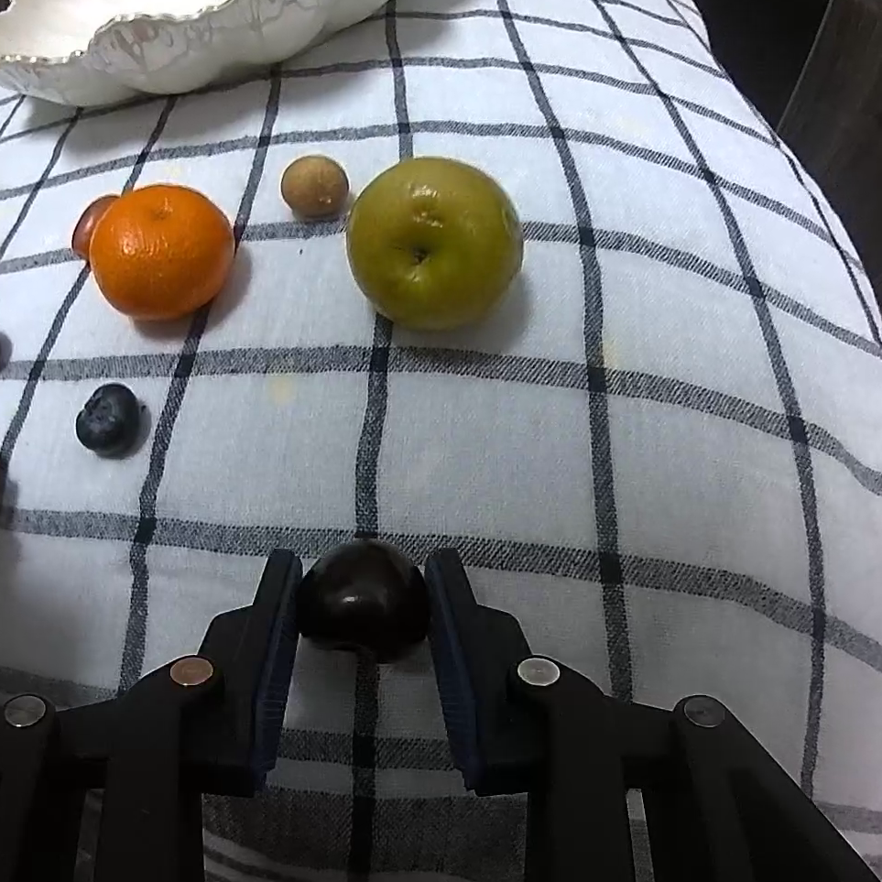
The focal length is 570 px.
<question>The green apple or the blueberry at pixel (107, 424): which is wider in real life?</question>
<answer>the green apple</answer>
<question>Keeping the blueberry where it is, which way must the green apple be moved to reach it, right or left?</question>
<answer>left</answer>
<question>When the dark cherry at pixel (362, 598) is moved to the blueberry, does it go right or left in the photo?</question>
<answer>left</answer>
<question>To reach the dark cherry, which way would the orange at pixel (163, 246) need to slide across the image, right or left?</question>
<answer>right</answer>
<question>Is the dark cherry at a larger or smaller distance from the camera than the orange at pixel (163, 246)? Say farther or closer.</question>
<answer>closer</answer>
<question>Looking at the dark cherry, would the blueberry have to come closer to the camera or go farther from it to end up there?</question>
<answer>closer</answer>
